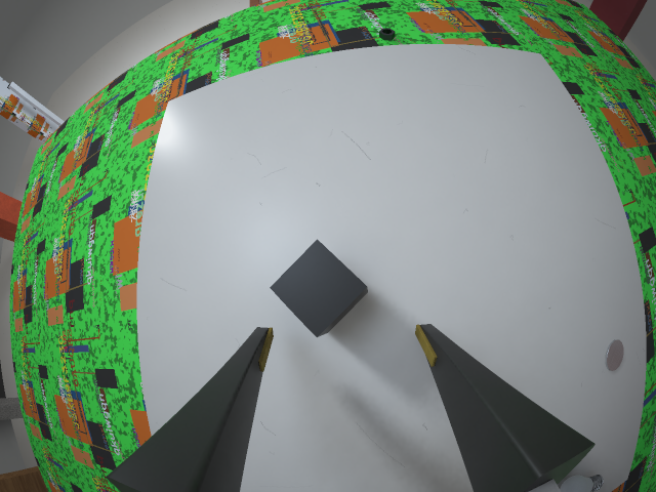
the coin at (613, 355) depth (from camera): 10 centimetres
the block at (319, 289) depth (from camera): 12 centimetres
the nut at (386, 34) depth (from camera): 19 centimetres
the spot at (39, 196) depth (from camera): 25 centimetres
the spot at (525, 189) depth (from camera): 15 centimetres
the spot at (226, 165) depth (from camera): 18 centimetres
